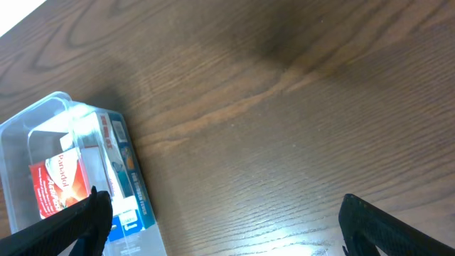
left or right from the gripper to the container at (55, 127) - Left
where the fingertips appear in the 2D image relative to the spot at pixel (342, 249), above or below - Above
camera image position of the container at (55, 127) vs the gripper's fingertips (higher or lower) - Higher
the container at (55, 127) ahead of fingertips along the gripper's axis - 9 in
